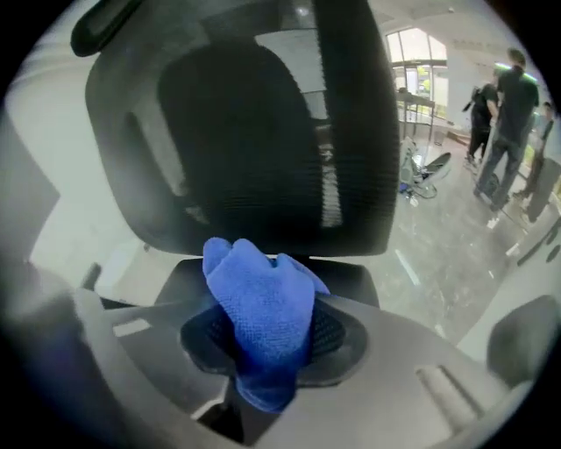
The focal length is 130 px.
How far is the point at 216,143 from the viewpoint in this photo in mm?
107

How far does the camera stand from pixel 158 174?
5.43 inches

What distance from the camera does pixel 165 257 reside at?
1066mm

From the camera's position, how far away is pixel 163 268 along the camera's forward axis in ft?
2.64

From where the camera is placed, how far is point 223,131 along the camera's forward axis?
99mm

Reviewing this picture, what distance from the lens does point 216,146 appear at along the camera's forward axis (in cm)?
11.0

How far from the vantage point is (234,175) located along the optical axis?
0.422 feet

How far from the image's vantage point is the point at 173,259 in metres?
1.02
